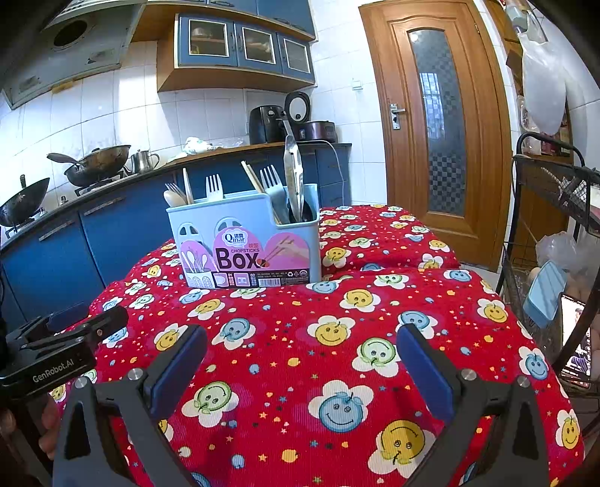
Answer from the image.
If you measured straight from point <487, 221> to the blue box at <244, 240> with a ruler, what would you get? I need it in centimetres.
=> around 149.4 cm
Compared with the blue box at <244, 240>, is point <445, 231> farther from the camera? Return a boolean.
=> true
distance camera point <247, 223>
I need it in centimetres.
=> around 24.2 cm
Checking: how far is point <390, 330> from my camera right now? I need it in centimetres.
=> around 17.3 cm
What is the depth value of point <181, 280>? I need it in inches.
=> around 13.3 in
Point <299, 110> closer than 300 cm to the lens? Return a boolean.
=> true
